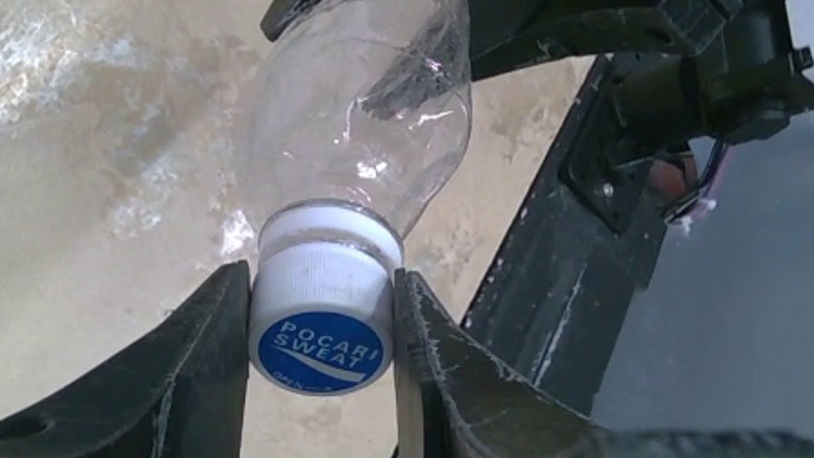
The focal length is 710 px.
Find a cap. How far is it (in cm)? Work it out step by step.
Location: (320, 306)
Opposite edges: (314, 392), (335, 206)
Apparent size = sqrt((335 - 314)**2 + (392 - 206)**2) = 187 px
Real size ~ 3.8 cm
Depth = focal length * real size / apparent size = 710 * 3.8 / 187 = 14.4 cm
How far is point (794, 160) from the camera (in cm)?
70.1
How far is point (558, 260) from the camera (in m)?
0.471
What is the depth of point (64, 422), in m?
0.071
